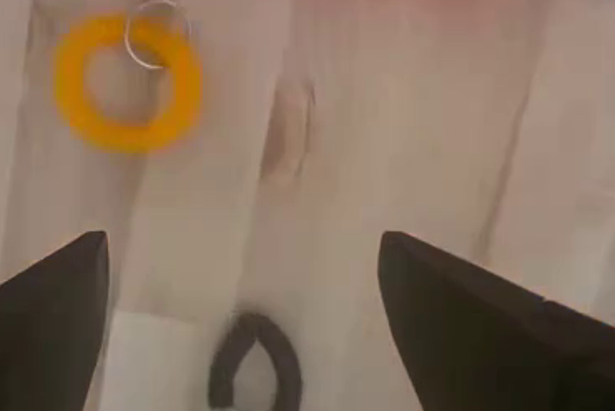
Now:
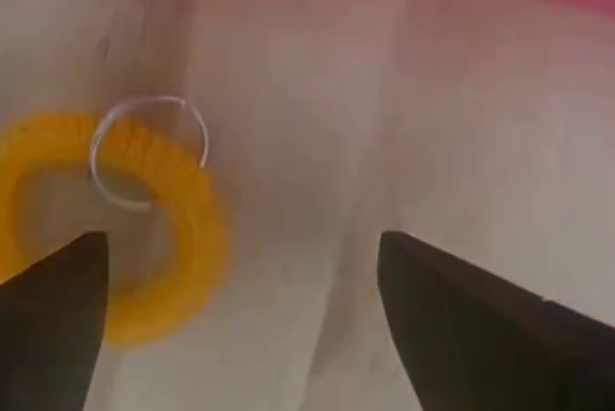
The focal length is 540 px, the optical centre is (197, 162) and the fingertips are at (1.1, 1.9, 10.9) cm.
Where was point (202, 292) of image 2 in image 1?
[192, 115]
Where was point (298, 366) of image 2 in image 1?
[252, 170]
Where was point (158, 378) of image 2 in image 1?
[168, 170]
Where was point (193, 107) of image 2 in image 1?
[182, 10]
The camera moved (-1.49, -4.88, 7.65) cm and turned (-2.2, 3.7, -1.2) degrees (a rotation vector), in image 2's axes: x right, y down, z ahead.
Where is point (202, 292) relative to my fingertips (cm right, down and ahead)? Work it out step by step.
In image 1: (192, 115)
Lens distortion: small
Without the rotation = (192, 115) rotated by (2.2, -3.7, 1.2) degrees = (158, 93)
Parallax in y = 93 - 292 = -199 px
Pixels from centre = 93 - 162 = -69 px
Depth = (focal length * move down - pixels from centre * move ahead) / parallax = (540 * (-4.88) - (-69) * 7.65) / (-199) = (-2635.2 - (-527.85)) / (-199) = -2107.35 / (-199) = 10.6 cm
Right of the camera = (x - centre x) * depth / focal length = (202 - 197) * 10.6 / 540 = 0.1 cm
Down from the camera = (y - centre y) * depth / focal length = (292 - 162) * 10.6 / 540 = 2.6 cm
From the fingertips = (right, down, depth) - fingertips = (0.1, 2.6, 10.6) - (1.1, 1.9, 10.9) = (-1.0, 0.7, -0.3) cm
Between the fingers? yes
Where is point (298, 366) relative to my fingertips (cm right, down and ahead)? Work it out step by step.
In image 1: (252, 170)
Lens distortion: small
Without the rotation = (252, 170) rotated by (2.2, -3.7, 1.2) degrees = (217, 150)
Parallax in y = 150 - 366 = -216 px
Pixels from centre = 150 - 162 = -12 px
Depth = (focal length * move down - pixels from centre * move ahead) / parallax = (540 * (-4.88) - (-12) * 7.65) / (-216) = (-2635.2 - (-91.8)) / (-216) = -2543.4 / (-216) = 11.8 cm
Right of the camera = (x - centre x) * depth / focal length = (298 - 197) * 11.8 / 540 = 2.2 cm
Down from the camera = (y - centre y) * depth / focal length = (366 - 162) * 11.8 / 540 = 4.5 cm
From the fingertips = (right, down, depth) - fingertips = (2.2, 4.5, 11.8) - (1.1, 1.9, 10.9) = (1.1, 2.6, 0.9) cm
Between the fingers? no
